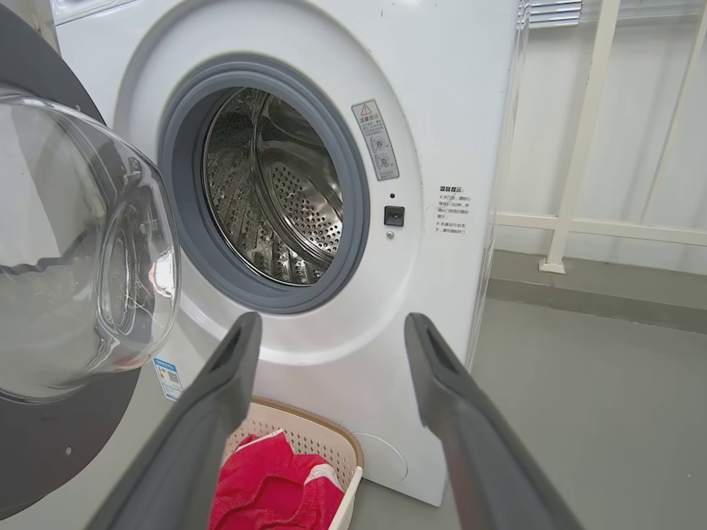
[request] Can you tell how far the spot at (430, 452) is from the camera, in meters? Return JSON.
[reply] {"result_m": 0.477}
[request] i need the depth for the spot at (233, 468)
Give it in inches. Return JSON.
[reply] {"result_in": 18.7}
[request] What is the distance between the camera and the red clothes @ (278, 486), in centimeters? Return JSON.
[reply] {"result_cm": 44.6}
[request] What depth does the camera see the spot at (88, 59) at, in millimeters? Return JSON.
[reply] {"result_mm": 466}
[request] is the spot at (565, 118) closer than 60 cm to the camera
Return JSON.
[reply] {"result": false}
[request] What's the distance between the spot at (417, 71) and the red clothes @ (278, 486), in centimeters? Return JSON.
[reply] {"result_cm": 49.5}
